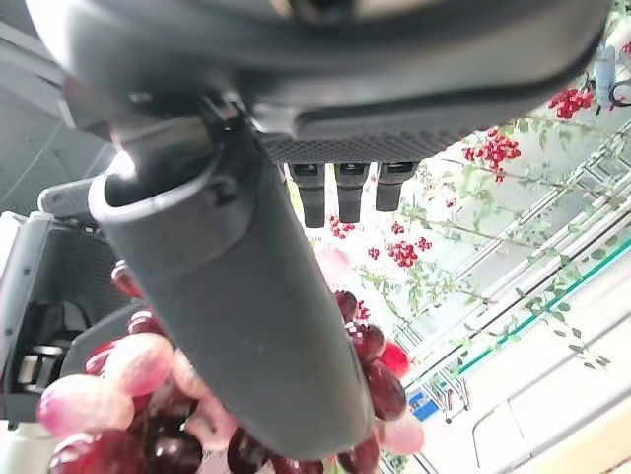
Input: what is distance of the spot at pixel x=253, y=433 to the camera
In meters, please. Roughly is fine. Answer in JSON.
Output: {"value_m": 0.08}
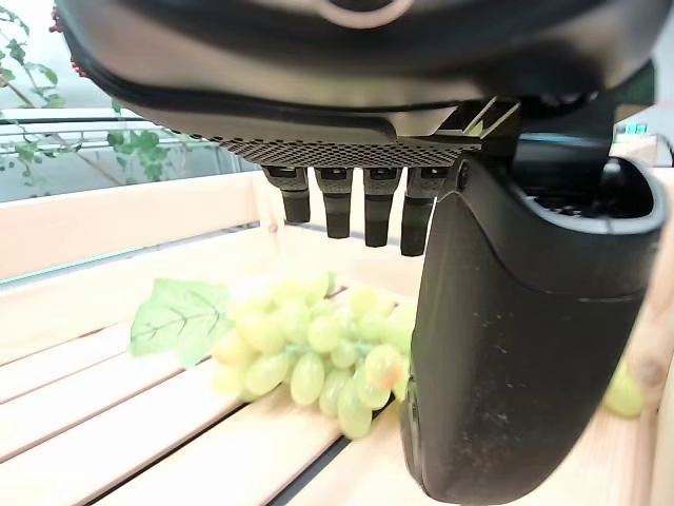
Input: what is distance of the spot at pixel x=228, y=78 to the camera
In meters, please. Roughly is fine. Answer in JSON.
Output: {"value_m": 0.05}
